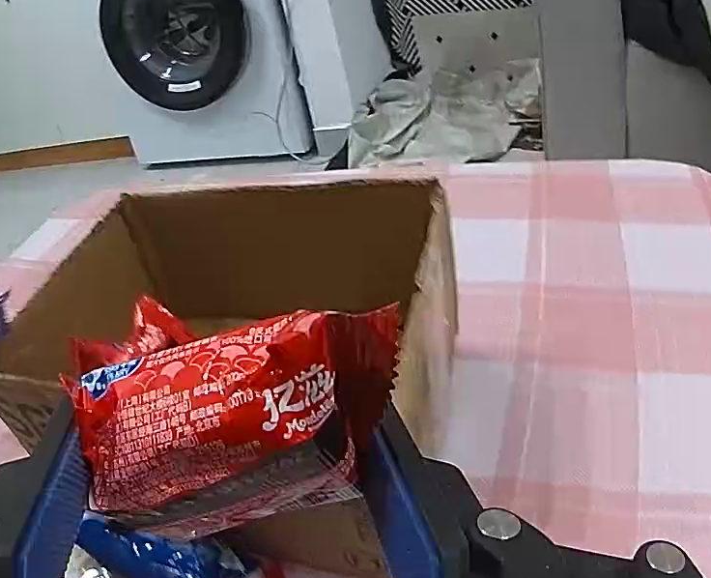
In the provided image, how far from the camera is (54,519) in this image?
0.267ft

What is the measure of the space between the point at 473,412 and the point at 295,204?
0.163 meters

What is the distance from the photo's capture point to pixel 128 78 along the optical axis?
181.1cm

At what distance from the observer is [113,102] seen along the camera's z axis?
1.971 m

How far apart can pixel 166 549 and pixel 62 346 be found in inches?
6.09

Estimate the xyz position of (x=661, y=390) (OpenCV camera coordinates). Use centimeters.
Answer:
(19.1, 6.1, 32.6)

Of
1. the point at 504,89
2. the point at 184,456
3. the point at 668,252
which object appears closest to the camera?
the point at 184,456

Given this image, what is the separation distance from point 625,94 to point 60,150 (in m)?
2.169

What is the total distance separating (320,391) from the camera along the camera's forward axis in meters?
0.107

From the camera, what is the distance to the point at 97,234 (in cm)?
35.3

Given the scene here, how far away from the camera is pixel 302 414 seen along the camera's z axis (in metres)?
0.106

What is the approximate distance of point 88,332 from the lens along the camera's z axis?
33.8 centimetres

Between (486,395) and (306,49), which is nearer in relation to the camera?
(486,395)

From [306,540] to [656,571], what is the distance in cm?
20.0

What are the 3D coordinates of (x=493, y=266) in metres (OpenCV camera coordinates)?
(0.107, -0.017, 0.450)

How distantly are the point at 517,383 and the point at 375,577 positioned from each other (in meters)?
0.150

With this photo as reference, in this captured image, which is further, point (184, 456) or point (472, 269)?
point (472, 269)

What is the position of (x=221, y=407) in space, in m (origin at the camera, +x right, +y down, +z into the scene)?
(-0.024, 0.022, 0.107)

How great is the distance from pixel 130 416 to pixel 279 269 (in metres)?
0.277

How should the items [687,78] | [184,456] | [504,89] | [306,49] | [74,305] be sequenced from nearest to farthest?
[184,456], [74,305], [687,78], [306,49], [504,89]

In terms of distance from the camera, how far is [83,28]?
1821 millimetres

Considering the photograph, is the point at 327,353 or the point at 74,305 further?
the point at 74,305

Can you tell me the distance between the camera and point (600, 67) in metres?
1.257
